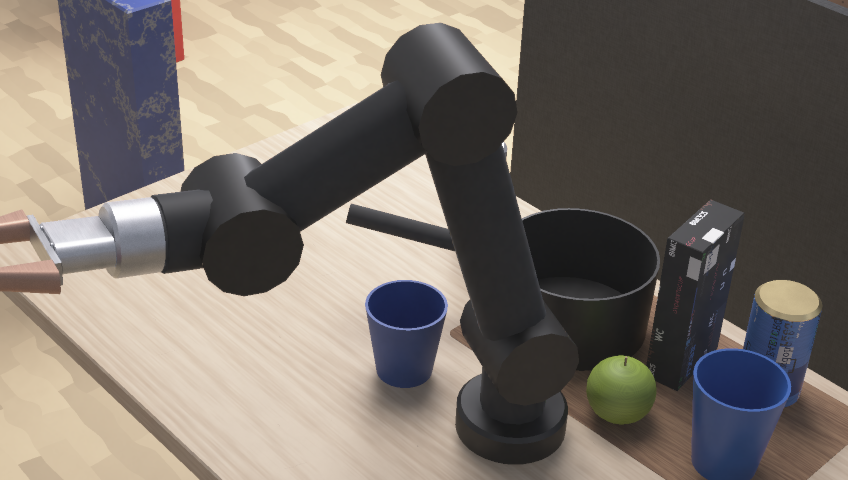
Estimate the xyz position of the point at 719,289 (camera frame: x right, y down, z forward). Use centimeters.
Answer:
(30.4, 5.1, 138.1)

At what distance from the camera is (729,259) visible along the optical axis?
1.371m

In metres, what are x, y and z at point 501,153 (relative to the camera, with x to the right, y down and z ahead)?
(0.065, -0.072, 1.123)

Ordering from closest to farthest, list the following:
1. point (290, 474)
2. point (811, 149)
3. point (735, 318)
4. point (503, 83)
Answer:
point (503, 83), point (290, 474), point (811, 149), point (735, 318)

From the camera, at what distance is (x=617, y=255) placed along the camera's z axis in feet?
4.949

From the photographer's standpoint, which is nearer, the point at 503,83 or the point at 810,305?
the point at 503,83

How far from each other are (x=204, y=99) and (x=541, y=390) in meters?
2.141

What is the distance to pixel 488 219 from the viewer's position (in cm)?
113.9

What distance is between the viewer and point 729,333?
4.855 ft

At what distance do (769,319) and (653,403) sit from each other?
0.140m

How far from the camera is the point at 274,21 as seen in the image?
3.611 metres

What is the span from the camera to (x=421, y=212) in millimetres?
1657

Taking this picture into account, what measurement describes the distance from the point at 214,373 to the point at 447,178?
1.356 feet

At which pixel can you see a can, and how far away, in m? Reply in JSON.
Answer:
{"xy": [784, 328], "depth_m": 1.315}

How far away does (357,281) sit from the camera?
60.43 inches

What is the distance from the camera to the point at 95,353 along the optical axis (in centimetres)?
141.5

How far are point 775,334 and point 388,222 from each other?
414mm

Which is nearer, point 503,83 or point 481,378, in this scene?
point 503,83
